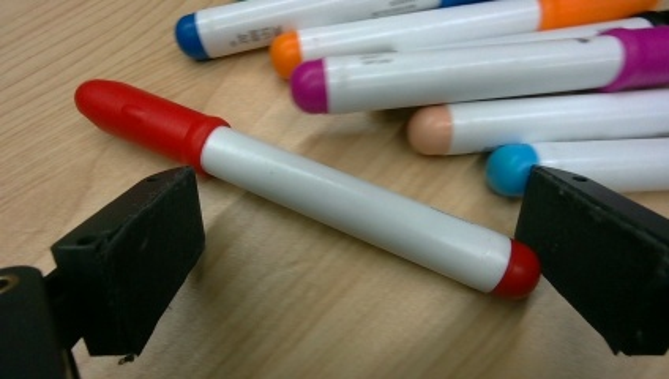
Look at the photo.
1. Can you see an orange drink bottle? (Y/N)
N
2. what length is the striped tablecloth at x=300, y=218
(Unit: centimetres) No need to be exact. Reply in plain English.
There isn't a striped tablecloth in this view.
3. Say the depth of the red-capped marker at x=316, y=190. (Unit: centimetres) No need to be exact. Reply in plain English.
I'd say 9 centimetres.
